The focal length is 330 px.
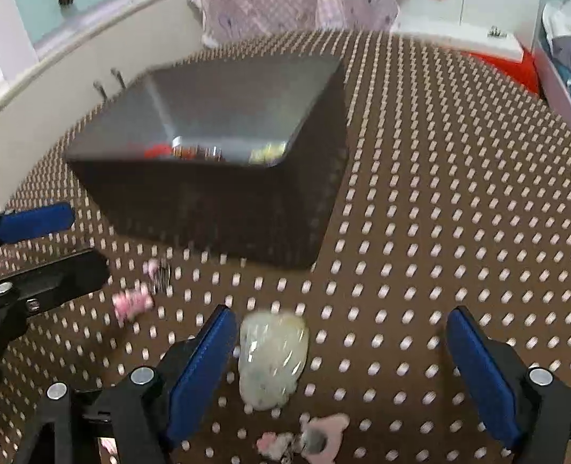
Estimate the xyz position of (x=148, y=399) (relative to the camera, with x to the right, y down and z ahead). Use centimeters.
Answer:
(-3.6, 4.1, 7.1)

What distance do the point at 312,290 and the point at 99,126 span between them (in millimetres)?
163

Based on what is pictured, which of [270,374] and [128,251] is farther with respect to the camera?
[128,251]

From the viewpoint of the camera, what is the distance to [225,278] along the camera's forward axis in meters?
0.166

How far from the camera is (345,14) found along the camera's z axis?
789 mm

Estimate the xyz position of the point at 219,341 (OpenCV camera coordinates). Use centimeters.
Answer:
(-2.3, 3.6, 10.4)

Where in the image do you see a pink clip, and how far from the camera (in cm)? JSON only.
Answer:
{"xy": [311, 445], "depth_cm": 10.4}

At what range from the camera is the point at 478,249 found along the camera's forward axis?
14.6 cm

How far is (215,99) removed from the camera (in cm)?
20.7

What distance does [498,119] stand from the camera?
0.674 feet

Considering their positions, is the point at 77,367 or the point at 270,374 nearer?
the point at 270,374

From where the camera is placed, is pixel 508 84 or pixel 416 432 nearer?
pixel 416 432

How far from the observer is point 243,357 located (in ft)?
0.429

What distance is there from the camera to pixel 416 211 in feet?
0.553

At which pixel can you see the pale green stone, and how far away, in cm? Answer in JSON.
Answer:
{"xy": [272, 360], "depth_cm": 12.8}

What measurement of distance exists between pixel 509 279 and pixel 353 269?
0.078 m

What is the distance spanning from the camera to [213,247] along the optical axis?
0.561 ft

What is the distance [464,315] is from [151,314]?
14.7 centimetres

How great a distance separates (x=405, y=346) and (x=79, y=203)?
25.8cm
